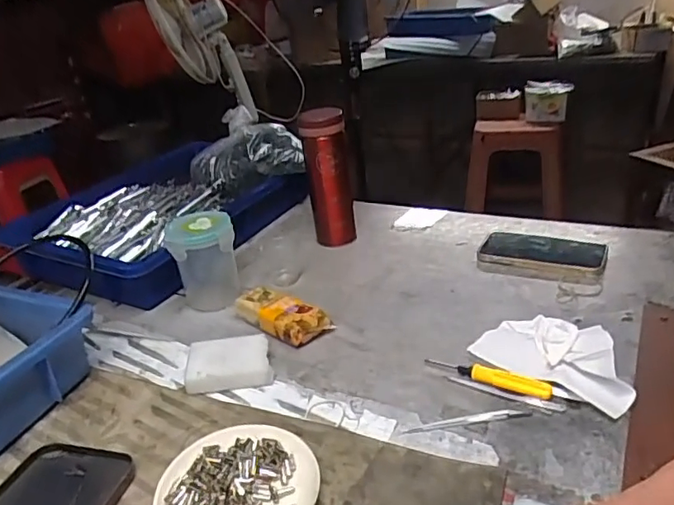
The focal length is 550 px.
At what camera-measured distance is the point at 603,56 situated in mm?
1553

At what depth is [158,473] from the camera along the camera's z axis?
45.4cm

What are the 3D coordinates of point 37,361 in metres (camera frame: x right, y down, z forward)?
(-0.268, 0.097, 0.495)

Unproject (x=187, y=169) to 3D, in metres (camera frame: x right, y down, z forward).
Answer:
(-0.242, -0.134, 0.893)

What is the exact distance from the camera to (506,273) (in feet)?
2.173

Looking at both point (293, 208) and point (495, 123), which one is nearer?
point (293, 208)

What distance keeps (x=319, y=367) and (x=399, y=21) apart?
64.49 inches

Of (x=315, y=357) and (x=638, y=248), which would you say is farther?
(x=638, y=248)

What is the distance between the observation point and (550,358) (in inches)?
20.01

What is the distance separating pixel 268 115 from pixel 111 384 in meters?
1.644

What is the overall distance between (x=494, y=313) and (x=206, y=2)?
161.6cm

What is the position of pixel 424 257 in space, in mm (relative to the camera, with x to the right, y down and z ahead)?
(114, 7, 721)

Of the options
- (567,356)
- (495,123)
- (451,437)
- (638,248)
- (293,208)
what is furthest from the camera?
(495,123)

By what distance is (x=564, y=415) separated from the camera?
456mm

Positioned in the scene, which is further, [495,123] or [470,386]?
[495,123]

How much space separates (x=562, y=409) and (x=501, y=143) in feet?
4.354

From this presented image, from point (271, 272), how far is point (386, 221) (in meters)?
0.216

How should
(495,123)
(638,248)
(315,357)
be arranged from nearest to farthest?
(315,357)
(638,248)
(495,123)

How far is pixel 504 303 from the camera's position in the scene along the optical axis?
613 millimetres

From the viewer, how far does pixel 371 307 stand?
640 mm

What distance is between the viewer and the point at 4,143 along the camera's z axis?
5.817 ft

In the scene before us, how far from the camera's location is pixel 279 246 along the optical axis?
729mm

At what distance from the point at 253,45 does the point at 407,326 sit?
173.8 centimetres
